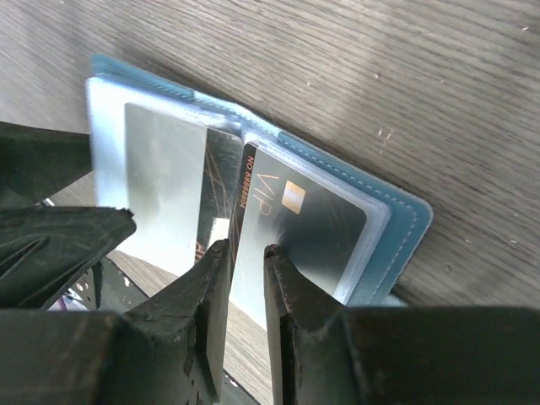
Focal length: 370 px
* **the point at (214,182) z distance from camera:** 145 millimeters.
* **the credit card seen at (305,218) z distance from camera:** 131 millimeters.
* **the point at (387,204) z distance from camera:** 116 millimeters.
* **the point at (531,299) z distance from camera:** 109 millimeters.
* **the point at (400,285) z distance from camera:** 133 millimeters.
* **the point at (273,31) z distance from camera:** 123 millimeters.
* **the point at (87,258)/the point at (71,155) closer to camera:** The point at (87,258).
* **distance the point at (87,258) to the point at (71,155):** 77 millimeters.
